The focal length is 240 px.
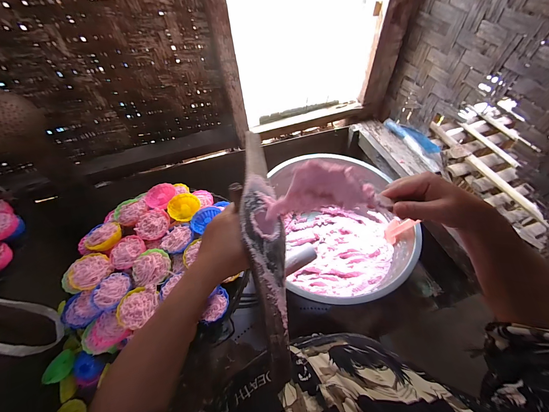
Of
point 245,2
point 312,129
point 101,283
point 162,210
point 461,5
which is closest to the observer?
point 101,283

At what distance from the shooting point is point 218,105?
77.9cm

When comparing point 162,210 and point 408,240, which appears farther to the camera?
point 408,240

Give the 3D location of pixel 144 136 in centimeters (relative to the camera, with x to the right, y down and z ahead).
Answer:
(-42.5, -22.9, 79.5)

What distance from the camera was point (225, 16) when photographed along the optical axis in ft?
1.749

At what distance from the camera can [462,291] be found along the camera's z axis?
21.23 inches

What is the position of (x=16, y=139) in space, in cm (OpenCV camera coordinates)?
(-54.6, -14.1, 51.5)

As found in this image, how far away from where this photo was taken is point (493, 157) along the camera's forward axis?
0.737 m

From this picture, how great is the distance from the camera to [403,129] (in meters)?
0.829

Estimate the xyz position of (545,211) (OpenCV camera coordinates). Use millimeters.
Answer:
(589, 12, 525)

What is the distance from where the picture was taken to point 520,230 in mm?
628

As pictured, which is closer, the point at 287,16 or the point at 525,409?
the point at 525,409

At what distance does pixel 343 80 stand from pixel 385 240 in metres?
0.565

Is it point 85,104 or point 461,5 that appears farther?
point 85,104

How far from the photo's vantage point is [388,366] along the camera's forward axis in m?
0.287

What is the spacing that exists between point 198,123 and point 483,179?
88.6cm

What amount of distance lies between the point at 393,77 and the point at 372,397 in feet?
2.940

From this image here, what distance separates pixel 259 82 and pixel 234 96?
0.162 m

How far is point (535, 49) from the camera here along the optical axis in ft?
1.530

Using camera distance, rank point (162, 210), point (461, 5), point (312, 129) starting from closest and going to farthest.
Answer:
1. point (162, 210)
2. point (461, 5)
3. point (312, 129)

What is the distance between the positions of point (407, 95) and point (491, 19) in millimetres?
282

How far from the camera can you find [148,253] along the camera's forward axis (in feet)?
1.375

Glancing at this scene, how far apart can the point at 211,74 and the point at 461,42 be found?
645 mm
